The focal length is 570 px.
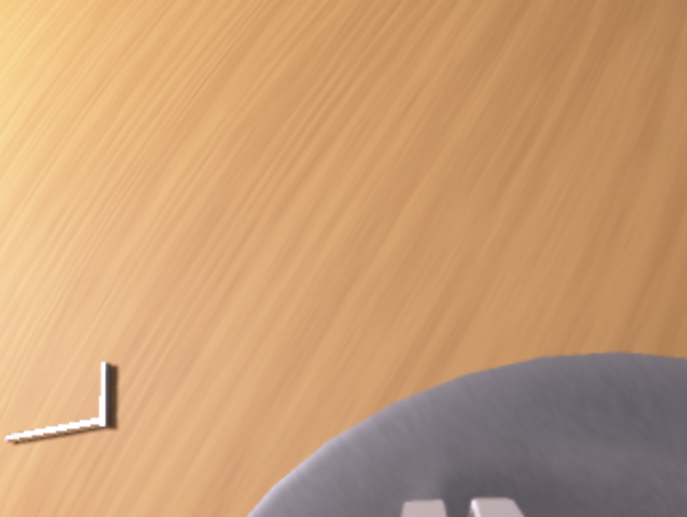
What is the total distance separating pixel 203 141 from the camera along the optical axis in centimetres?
18.6

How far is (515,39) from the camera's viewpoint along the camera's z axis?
15.4 cm

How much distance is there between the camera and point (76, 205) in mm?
202

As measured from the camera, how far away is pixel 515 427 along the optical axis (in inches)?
3.94

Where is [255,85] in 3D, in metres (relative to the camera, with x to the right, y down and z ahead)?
(-0.030, -0.059, 0.188)

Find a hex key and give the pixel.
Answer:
[80, 423]

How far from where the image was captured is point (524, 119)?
142mm

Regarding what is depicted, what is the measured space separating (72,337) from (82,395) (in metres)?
0.02

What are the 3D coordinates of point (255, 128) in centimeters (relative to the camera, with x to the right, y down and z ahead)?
(-2.8, -4.2, 17.9)

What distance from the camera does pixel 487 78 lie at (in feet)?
0.50

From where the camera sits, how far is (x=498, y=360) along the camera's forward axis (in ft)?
0.39

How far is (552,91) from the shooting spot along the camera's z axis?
143 mm
